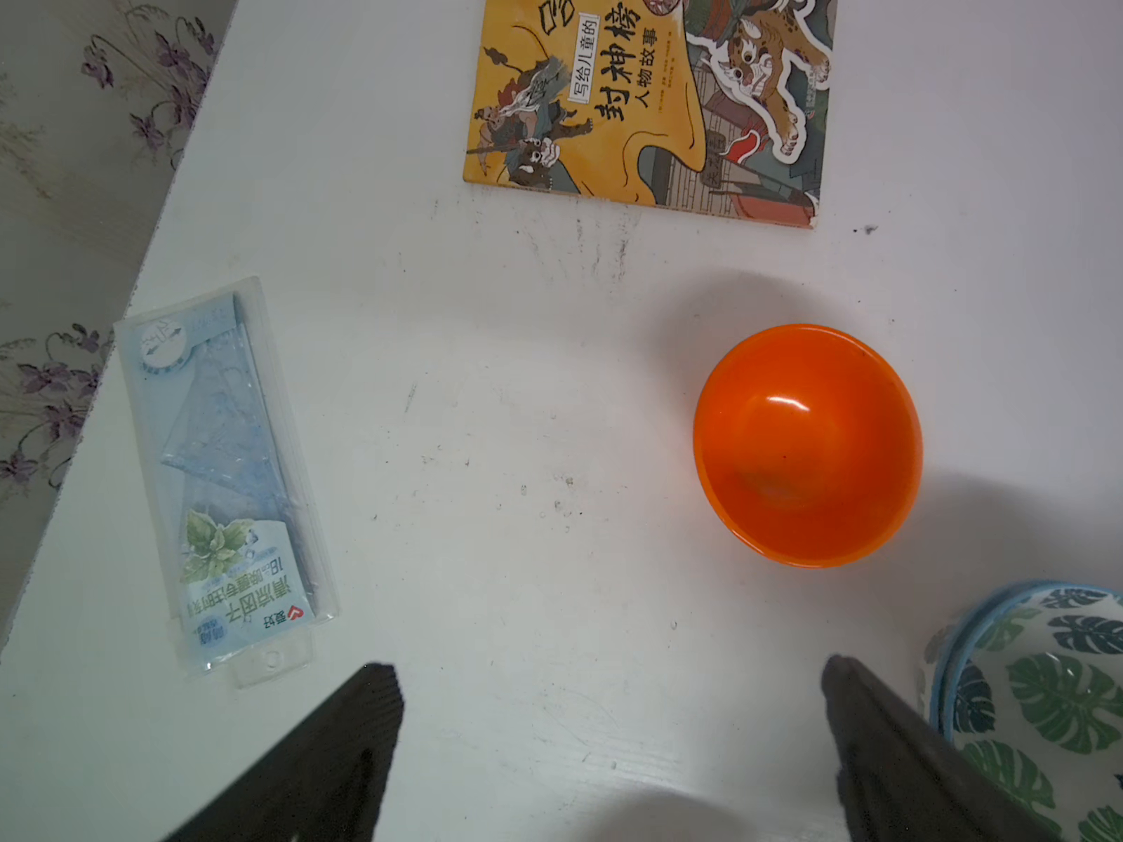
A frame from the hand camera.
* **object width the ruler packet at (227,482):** 8.9 centimeters
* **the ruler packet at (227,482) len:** 22.0 centimeters
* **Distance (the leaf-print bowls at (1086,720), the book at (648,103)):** 40.5 centimeters
